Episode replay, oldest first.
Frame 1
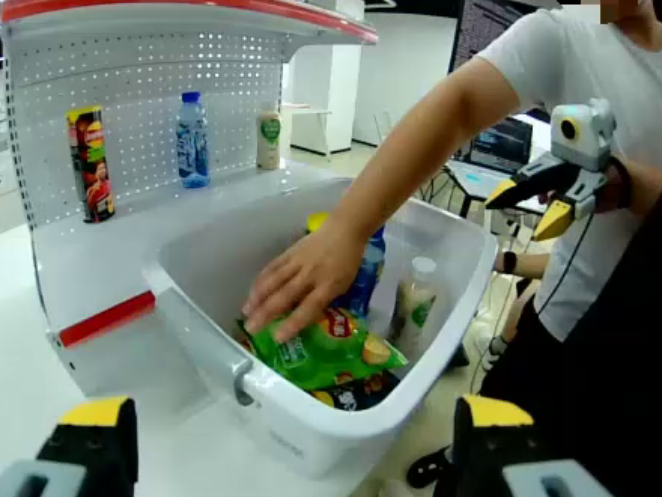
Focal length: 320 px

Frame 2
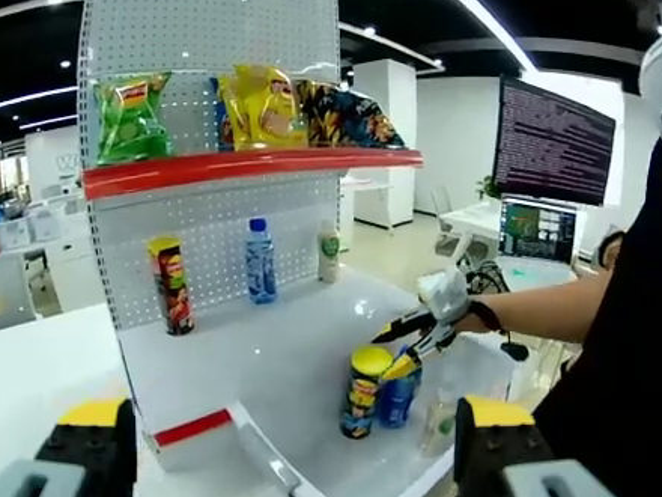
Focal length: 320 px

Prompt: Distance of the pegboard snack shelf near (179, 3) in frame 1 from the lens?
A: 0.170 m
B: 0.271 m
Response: B

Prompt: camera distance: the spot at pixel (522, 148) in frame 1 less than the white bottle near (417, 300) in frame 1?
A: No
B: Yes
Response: A

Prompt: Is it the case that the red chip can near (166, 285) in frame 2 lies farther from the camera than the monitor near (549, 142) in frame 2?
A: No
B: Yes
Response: A

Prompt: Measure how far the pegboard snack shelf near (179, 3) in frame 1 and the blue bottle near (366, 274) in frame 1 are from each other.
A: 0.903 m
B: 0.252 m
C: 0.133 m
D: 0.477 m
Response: D

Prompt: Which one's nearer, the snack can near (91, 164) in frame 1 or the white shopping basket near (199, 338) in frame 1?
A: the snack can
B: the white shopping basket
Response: B

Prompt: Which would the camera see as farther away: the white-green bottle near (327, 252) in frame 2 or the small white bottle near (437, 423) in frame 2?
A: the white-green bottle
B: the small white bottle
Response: A

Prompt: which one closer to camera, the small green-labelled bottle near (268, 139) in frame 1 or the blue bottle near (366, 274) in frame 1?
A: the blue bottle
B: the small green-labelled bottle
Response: A

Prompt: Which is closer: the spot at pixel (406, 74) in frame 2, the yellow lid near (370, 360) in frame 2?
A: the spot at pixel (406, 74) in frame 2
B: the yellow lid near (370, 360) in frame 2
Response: B

